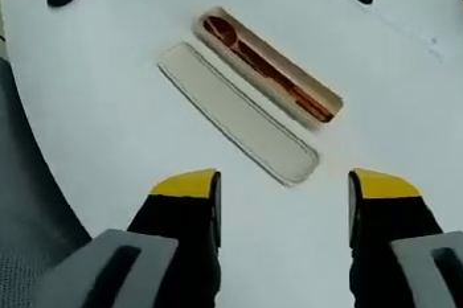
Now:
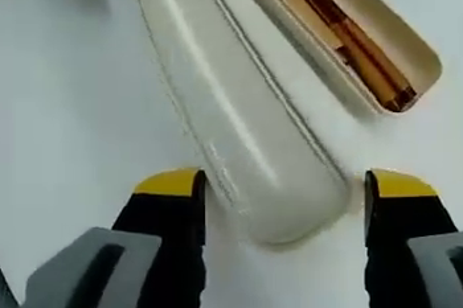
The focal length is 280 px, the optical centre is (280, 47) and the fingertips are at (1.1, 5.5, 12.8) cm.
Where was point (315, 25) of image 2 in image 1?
[282, 92]
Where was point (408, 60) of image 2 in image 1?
[327, 101]
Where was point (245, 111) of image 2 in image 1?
[260, 134]
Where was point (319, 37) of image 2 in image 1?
[285, 97]
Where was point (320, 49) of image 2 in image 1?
[288, 102]
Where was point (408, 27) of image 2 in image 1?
[324, 87]
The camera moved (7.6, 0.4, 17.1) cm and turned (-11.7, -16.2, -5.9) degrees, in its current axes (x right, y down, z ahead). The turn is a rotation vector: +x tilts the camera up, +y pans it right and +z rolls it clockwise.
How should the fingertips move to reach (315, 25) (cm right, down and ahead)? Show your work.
In image 1: (282, 92)
Lens distortion: small
With the camera's turn undone = (282, 92) rotated by (11.7, 16.2, 5.9) degrees = (361, 39)
Disparity in x = 361 - 315 = 46 px
Pixels from centre = 361 - 280 = 81 px
Depth = (focal length * move right - pixels from centre * move ahead) / disparity = (280 * 7.6 - 81 * 17.1) / 46 = (2128 - 1385.1) / 46 = 742.9 / 46 = 16.1 cm
Right of the camera = (x - centre x) * depth / focal length = (315 - 280) * 16.1 / 280 = 2.0 cm
Down from the camera = (y - centre y) * depth / focal length = (25 - 47) * 16.1 / 280 = -1.3 cm
From the fingertips = (right, down, depth) - fingertips = (2.0, -1.3, 16.1) - (1.1, 5.5, 12.8) = (0.9, -6.8, 3.3) cm
Would the fingertips close on that exact spot? no
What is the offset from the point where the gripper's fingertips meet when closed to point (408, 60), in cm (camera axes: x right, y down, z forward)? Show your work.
In image 1: (327, 101)
Lens distortion: too large to triangulate
Estimated depth: about 14.4 cm
Right of the camera: about 7.1 cm
Down from the camera: about 0.7 cm
From the fingertips = (right, down, depth) - fingertips = (7.1, 0.7, 14.4) - (1.1, 5.5, 12.8) = (6.0, -4.8, 1.6) cm
Would the fingertips close on that exact spot? no
